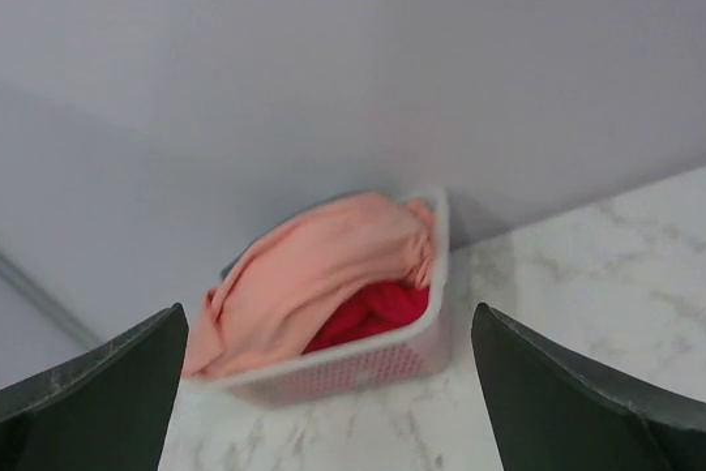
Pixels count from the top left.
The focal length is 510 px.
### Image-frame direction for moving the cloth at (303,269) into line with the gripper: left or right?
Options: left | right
right

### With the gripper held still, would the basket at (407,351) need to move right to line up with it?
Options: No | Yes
No

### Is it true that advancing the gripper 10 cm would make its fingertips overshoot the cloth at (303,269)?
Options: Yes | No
No

